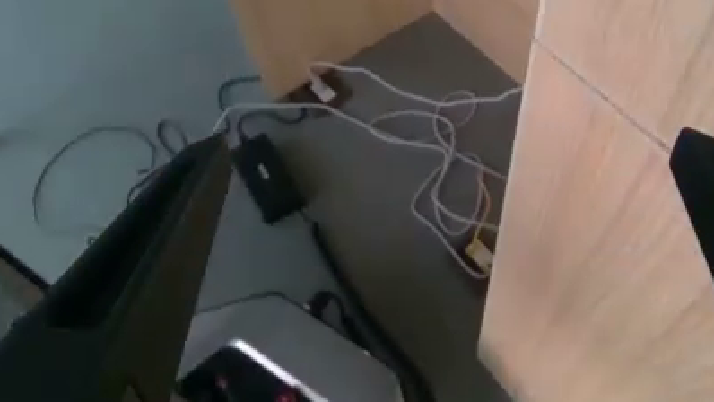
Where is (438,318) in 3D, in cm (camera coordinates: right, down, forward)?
(16.2, 22.8, 113.8)

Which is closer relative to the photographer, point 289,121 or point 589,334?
point 589,334

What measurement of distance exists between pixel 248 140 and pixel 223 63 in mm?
301

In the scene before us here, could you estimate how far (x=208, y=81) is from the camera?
59.92 inches

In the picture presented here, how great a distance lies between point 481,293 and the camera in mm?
1141

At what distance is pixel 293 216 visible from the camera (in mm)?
1293

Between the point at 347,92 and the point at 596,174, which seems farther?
the point at 347,92

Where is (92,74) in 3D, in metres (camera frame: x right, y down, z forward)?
(-0.696, -0.338, 1.613)

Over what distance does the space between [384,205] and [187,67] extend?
681mm

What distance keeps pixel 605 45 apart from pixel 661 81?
0.036 metres

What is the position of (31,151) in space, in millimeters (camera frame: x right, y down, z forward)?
(-799, -124, 1524)

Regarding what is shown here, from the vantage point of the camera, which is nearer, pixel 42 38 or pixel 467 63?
pixel 467 63

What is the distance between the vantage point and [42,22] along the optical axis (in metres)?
1.755

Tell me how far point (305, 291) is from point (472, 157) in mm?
458

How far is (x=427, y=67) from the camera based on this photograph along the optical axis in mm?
1416

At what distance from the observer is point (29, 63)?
167.7cm

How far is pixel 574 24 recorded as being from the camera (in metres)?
0.311

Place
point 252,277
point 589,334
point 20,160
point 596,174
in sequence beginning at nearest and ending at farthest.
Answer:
point 596,174, point 589,334, point 252,277, point 20,160

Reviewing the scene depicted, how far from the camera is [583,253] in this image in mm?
471

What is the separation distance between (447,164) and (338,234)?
282 millimetres

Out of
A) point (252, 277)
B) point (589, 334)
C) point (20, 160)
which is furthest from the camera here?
point (20, 160)

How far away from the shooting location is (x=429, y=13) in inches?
58.68

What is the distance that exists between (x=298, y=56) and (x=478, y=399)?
0.847 m
